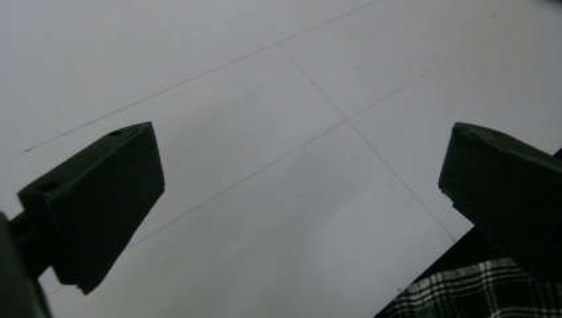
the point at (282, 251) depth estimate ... 0.169 metres.
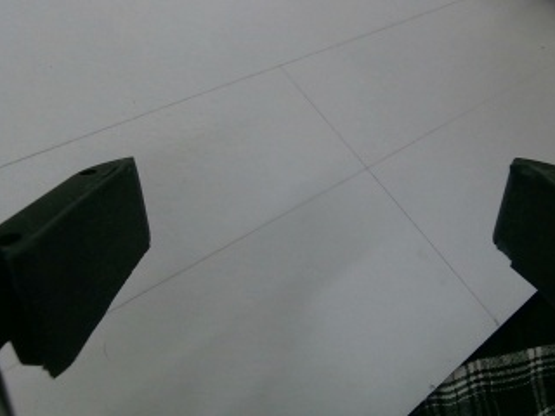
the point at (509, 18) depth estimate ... 0.313 metres.
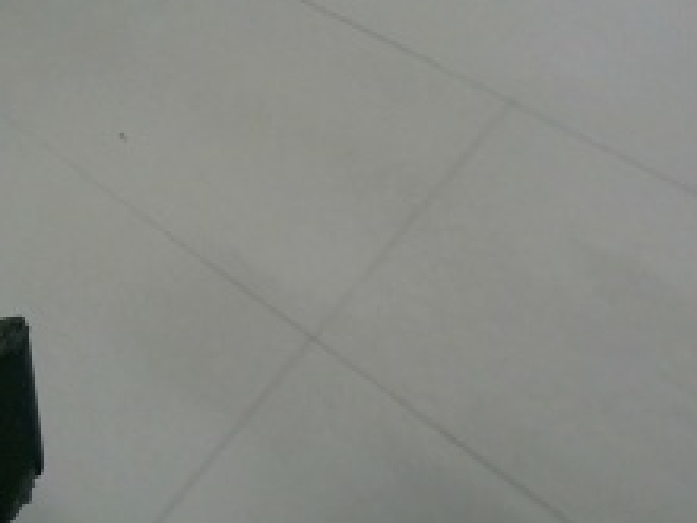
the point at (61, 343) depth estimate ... 0.184 metres.
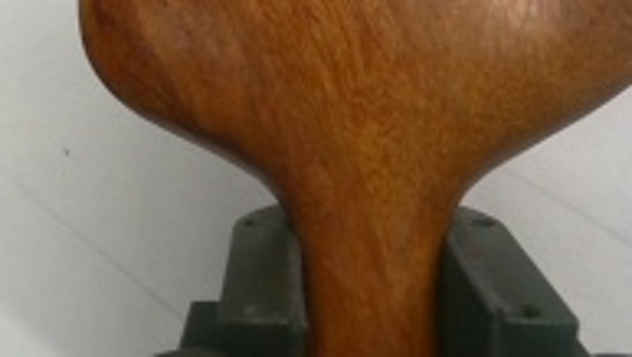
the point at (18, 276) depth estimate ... 0.198 metres.
